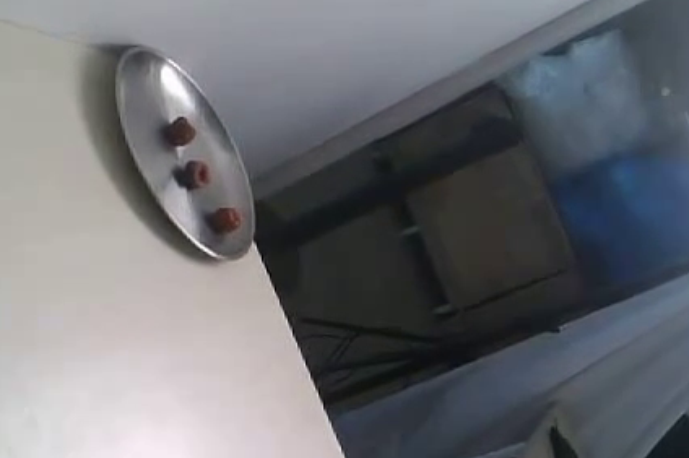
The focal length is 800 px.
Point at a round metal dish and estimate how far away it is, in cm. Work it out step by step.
Location: (158, 95)
Opposite edges: (124, 52), (244, 253)
Span in pixels = √((244 - 124)² + (253 - 52)²) = 234 px
Real span ≈ 20.7 cm
Depth = focal length × real span / span in pixels = 800 × 20.7 / 234 = 70.8 cm
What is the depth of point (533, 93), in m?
3.548
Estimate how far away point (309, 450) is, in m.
0.752
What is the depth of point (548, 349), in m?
2.196
